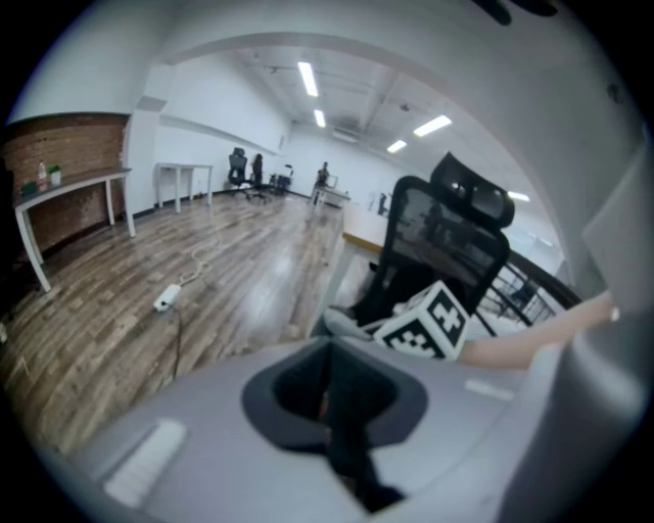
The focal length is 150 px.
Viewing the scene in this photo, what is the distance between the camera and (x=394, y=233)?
17.53 inches

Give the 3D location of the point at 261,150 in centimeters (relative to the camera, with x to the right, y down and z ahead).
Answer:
(-203.2, -332.3, 379.4)

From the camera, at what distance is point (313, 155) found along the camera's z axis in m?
4.773

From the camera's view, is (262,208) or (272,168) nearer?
(262,208)

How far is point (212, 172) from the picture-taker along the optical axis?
2.061 meters

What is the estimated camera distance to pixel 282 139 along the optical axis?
4.384 meters

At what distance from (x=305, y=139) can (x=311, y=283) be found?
5.601 m

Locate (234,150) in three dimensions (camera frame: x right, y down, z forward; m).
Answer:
(-2.065, -2.427, 2.613)

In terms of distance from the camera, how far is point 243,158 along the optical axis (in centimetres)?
279.0

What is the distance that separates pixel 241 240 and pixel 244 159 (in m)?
2.472

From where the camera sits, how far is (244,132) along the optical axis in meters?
2.690

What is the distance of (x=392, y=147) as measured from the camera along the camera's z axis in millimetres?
4017

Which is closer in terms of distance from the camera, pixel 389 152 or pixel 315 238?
pixel 315 238

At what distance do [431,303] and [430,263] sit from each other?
0.382 meters

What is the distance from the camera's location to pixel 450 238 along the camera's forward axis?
42.5 centimetres

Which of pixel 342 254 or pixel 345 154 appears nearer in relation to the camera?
pixel 342 254

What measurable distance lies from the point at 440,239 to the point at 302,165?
570.3cm

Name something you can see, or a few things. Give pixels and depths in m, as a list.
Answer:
- chair (450, 236): 0.424 m
